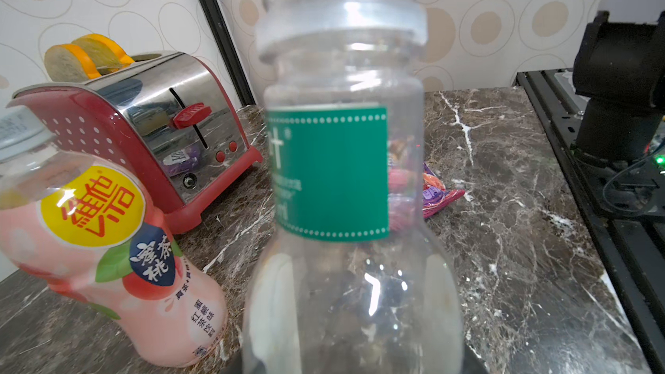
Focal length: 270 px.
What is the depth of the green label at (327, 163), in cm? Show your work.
Actual size ≈ 2.8 cm
Edges: (326, 106), (330, 241)
Size in pixels = √((330 - 326)² + (241 - 106)²) = 135 px
Distance from the camera = focal length × actual size / size in pixels = 270 × 2.8 / 135 = 5.6 cm
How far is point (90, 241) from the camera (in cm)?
14.8
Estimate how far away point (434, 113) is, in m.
0.508
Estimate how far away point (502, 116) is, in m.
0.456
